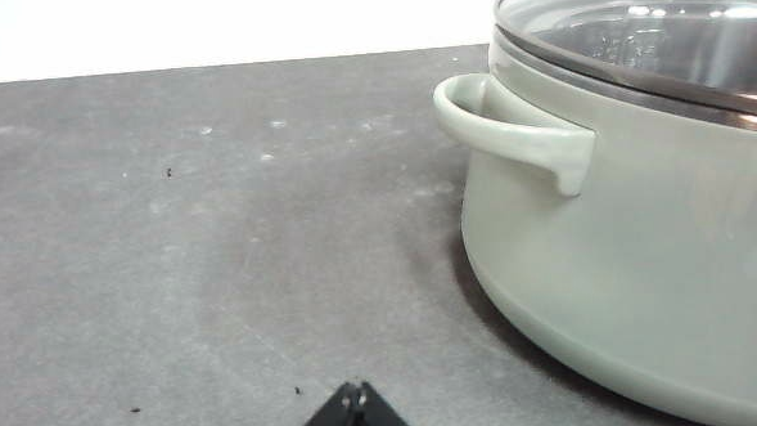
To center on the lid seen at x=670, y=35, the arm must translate right.
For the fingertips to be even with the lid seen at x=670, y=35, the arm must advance 9.9 inches.
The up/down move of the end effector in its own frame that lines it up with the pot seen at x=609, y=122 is 2.1 inches up.
